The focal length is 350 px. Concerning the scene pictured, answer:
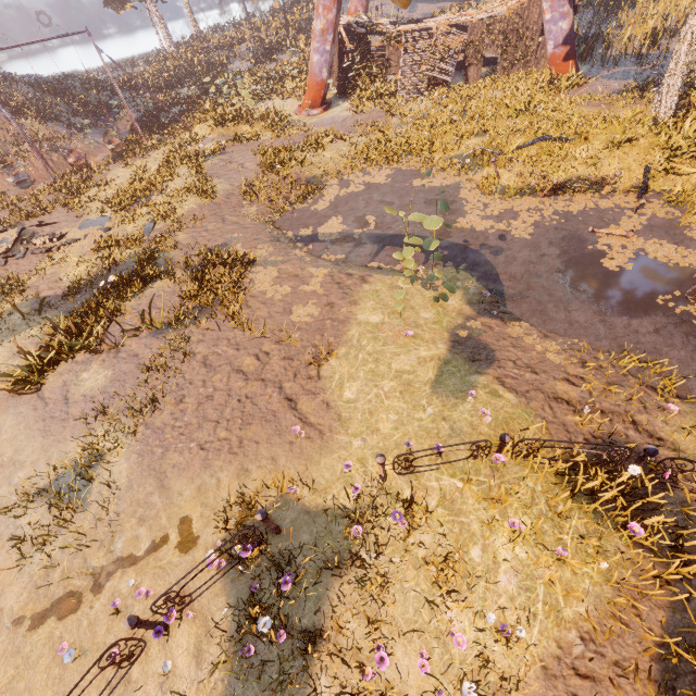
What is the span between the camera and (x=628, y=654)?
3.99m

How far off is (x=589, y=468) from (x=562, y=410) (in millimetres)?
1570

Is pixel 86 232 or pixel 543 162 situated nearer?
pixel 543 162

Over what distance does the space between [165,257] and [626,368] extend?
44.3ft

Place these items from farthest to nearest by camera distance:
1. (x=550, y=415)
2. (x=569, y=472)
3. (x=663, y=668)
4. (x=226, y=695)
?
(x=550, y=415) > (x=569, y=472) > (x=226, y=695) > (x=663, y=668)

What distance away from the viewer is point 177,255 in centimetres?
1276

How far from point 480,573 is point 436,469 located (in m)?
1.75

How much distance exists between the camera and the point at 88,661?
16.6 ft

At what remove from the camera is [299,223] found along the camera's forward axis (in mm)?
14172

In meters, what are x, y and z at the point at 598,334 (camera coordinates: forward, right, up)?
(8.32, 5.99, 0.33)

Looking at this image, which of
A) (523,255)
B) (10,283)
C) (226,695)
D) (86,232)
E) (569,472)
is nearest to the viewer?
(226,695)

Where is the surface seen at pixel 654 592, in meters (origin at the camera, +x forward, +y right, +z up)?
(4.06, 3.57, -2.85)

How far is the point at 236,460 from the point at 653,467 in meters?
7.02

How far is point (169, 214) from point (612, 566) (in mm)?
17704

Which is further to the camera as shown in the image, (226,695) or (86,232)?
(86,232)

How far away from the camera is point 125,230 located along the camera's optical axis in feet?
48.4

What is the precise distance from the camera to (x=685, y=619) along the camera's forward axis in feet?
13.4

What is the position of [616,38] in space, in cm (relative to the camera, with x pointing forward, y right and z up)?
(2475, 1907, 2200)

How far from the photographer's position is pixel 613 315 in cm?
864

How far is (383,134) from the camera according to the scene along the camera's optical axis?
64.8ft

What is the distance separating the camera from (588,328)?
8477 millimetres

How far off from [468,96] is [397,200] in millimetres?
11376

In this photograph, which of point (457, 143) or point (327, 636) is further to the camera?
point (457, 143)
